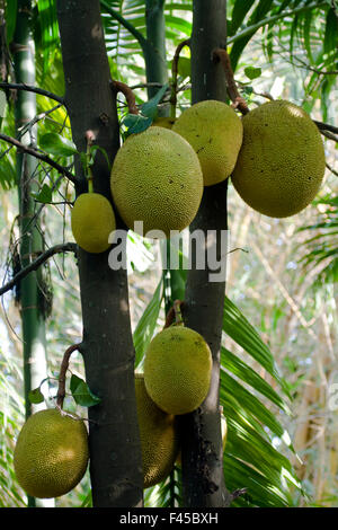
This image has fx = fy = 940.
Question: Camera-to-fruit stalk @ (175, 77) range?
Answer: 8.5 feet.

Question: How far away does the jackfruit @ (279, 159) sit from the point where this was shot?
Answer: 8.2 feet.

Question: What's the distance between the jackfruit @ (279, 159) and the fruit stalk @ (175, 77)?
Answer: 1.3 feet.

